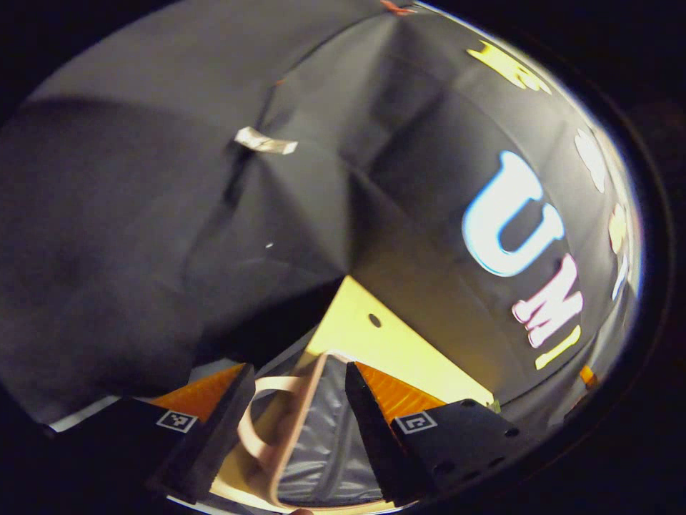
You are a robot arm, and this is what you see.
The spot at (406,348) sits 0.636 m from the camera.
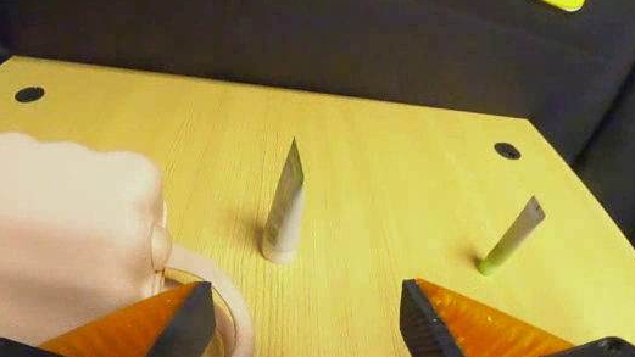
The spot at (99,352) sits 0.091 m from the camera.
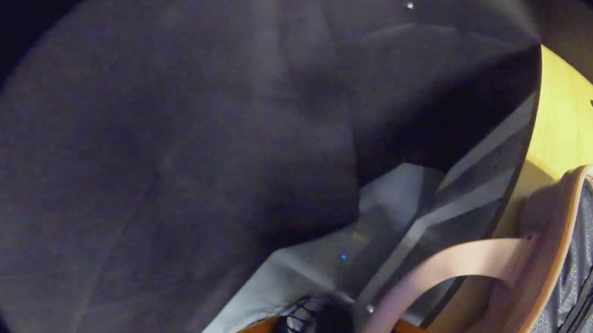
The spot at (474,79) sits 0.372 m from the camera.
